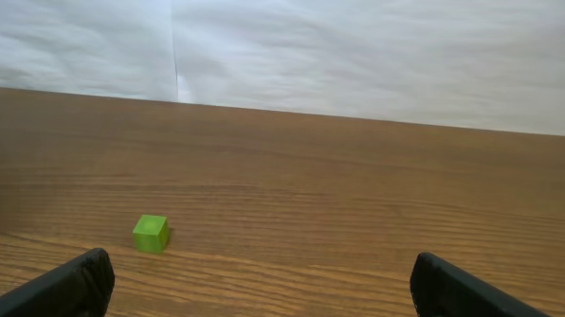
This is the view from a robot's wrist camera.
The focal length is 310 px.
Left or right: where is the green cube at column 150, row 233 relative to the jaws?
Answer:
left
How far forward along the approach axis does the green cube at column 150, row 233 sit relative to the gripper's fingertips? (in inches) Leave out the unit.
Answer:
6.6
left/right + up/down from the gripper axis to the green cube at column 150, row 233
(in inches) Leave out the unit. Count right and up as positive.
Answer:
(-4.4, -4.9)
